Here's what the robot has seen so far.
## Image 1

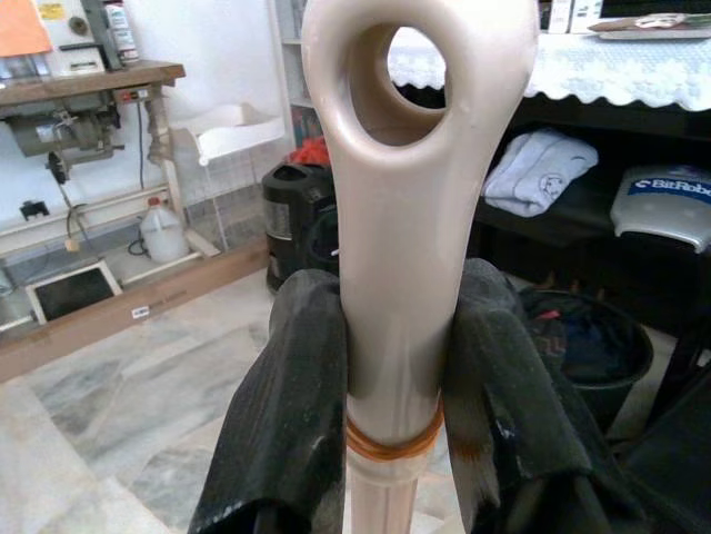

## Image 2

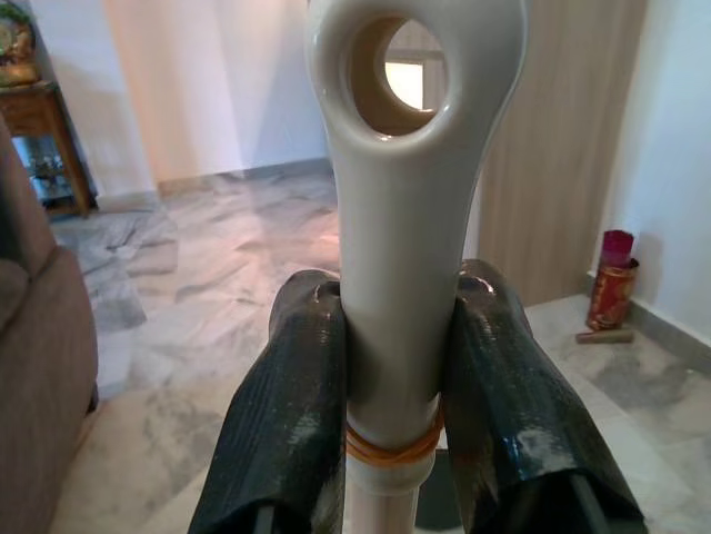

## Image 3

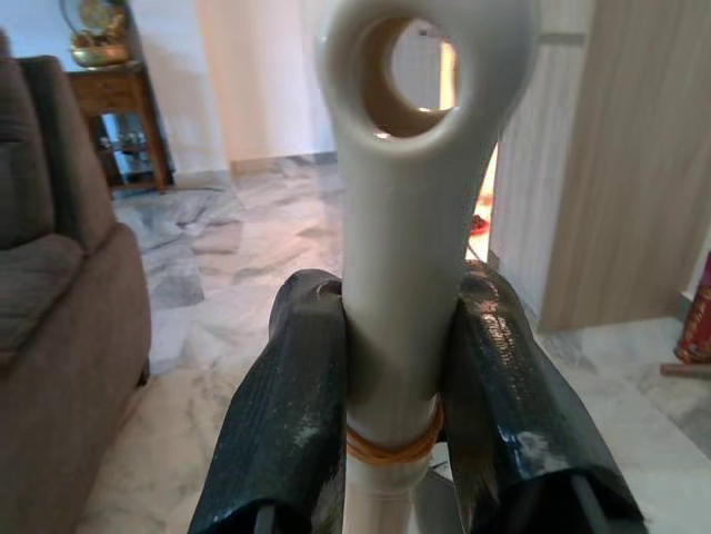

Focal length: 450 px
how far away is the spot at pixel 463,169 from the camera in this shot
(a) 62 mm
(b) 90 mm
a

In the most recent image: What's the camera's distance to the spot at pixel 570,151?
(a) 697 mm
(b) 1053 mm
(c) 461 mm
b

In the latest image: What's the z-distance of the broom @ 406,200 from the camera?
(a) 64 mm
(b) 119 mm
a

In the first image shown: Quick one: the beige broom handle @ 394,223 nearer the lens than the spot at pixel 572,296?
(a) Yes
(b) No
a

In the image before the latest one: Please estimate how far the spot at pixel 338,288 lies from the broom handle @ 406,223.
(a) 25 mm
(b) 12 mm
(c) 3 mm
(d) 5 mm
a

